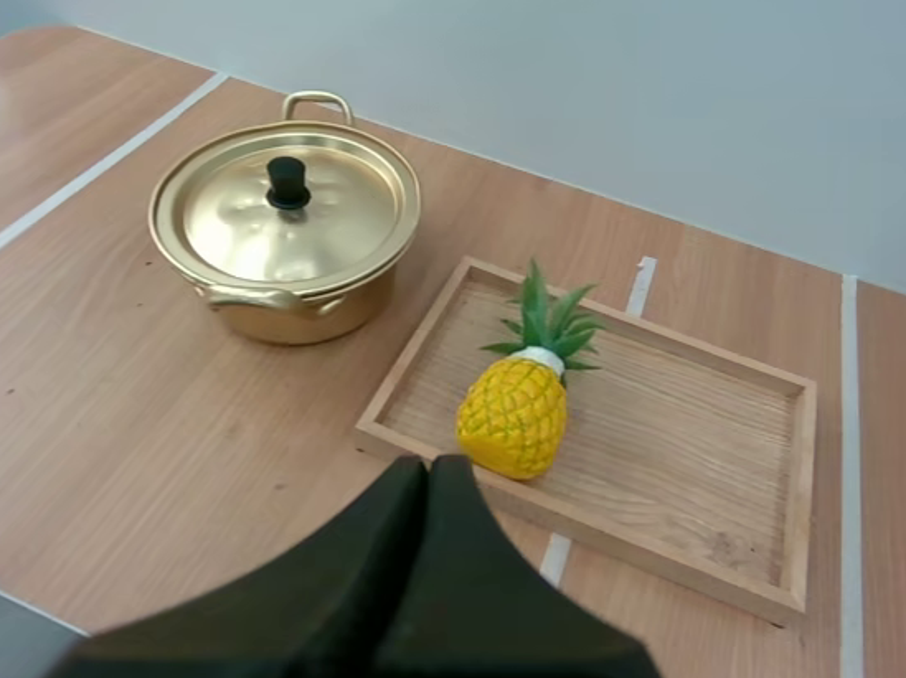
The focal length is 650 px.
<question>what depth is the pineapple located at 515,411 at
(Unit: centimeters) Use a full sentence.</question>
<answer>Measured from the camera, the pineapple located at 515,411 is 34.1 cm away.</answer>
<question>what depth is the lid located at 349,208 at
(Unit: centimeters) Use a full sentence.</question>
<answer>Measured from the camera, the lid located at 349,208 is 41.7 cm away.</answer>
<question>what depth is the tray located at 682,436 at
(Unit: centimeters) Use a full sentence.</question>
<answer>Measured from the camera, the tray located at 682,436 is 40.9 cm away.</answer>
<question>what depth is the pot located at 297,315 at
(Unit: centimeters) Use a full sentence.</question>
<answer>Measured from the camera, the pot located at 297,315 is 37.1 cm away.</answer>
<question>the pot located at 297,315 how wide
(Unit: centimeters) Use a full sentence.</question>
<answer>The pot located at 297,315 is roughly 16.6 cm across.</answer>
